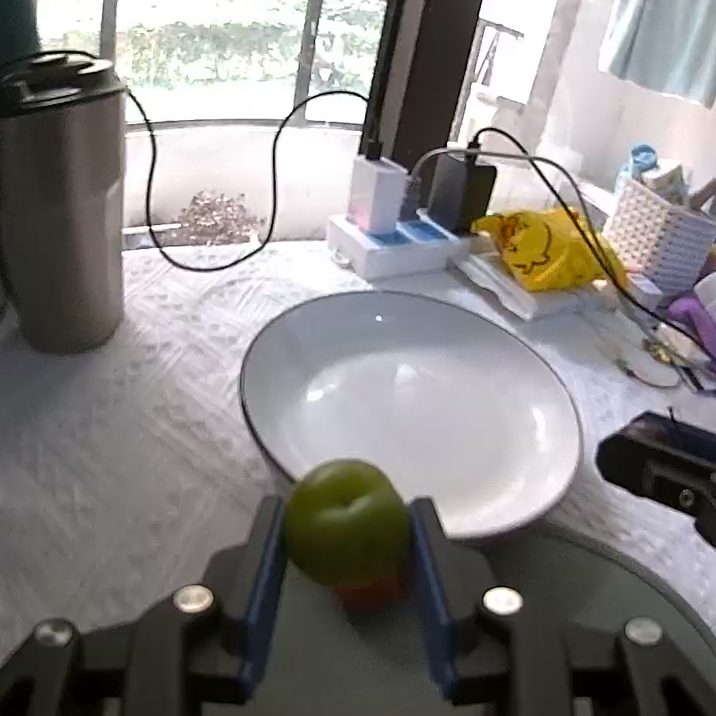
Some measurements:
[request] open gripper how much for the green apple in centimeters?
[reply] 3.0 centimetres.
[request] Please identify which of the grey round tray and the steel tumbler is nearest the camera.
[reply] The grey round tray.
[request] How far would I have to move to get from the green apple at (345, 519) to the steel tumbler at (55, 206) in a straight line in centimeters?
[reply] 20.6 centimetres.
